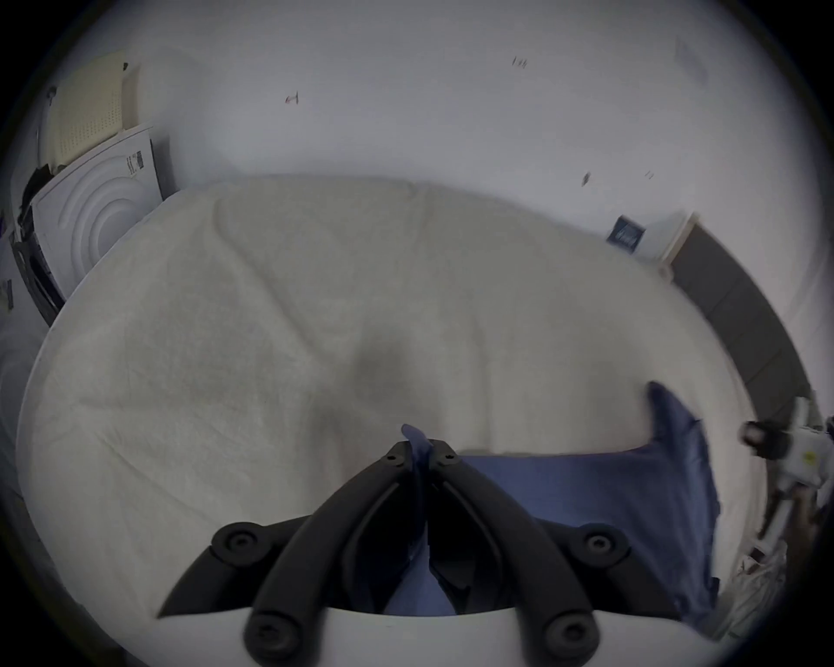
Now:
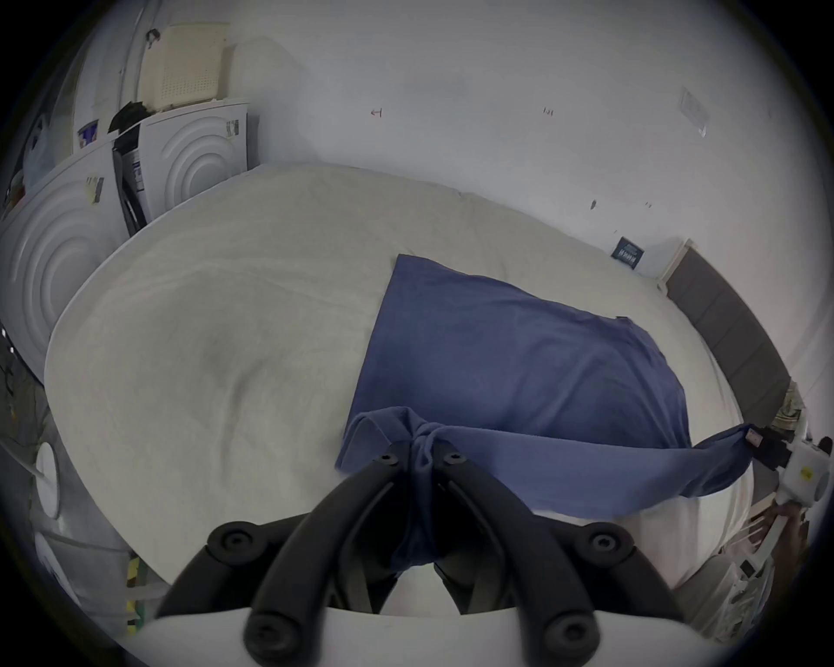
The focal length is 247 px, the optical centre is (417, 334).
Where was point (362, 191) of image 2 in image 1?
[263, 216]
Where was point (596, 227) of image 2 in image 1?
[589, 208]
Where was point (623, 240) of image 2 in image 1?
[621, 220]
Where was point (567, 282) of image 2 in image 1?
[579, 321]
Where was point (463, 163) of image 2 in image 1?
[411, 144]
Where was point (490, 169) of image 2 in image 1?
[448, 147]
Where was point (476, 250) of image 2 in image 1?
[429, 302]
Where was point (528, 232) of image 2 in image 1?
[509, 233]
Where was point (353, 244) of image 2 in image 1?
[213, 354]
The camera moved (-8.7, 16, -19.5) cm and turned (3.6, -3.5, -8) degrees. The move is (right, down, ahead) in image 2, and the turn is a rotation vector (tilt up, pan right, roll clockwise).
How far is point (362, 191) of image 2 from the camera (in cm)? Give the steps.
Same point in image 1: (263, 216)
Lens distortion: too large to triangulate
Estimated depth ≈ 61.3 cm
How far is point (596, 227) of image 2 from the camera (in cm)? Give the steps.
Same point in image 1: (589, 208)
Lens distortion: too large to triangulate
Estimated depth ≈ 86.7 cm
